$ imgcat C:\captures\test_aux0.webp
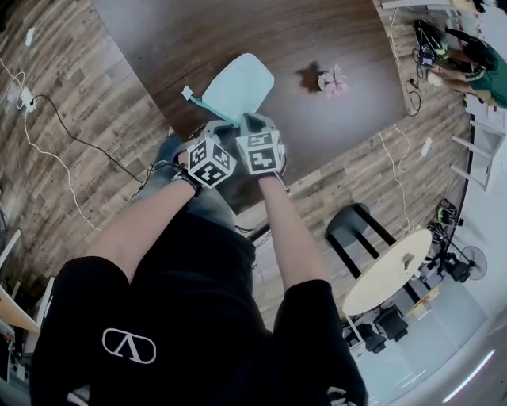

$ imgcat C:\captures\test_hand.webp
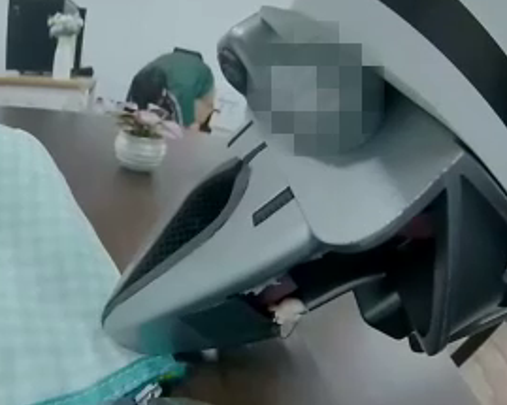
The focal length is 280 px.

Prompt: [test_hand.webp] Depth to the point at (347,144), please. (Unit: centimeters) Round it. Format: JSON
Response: {"answer_cm": 13}

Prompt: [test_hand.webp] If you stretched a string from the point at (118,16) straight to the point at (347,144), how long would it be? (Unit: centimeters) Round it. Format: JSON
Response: {"answer_cm": 354}

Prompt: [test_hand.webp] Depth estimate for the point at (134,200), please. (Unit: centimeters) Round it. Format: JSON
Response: {"answer_cm": 27}

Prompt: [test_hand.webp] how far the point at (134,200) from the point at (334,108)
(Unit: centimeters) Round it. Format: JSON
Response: {"answer_cm": 21}

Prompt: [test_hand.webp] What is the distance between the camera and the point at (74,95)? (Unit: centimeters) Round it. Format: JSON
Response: {"answer_cm": 134}

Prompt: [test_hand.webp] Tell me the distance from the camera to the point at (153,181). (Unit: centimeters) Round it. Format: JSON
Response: {"answer_cm": 33}

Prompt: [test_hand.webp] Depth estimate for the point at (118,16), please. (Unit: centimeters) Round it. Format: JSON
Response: {"answer_cm": 268}

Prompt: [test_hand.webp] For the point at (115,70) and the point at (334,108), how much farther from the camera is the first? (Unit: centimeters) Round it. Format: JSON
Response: {"answer_cm": 277}

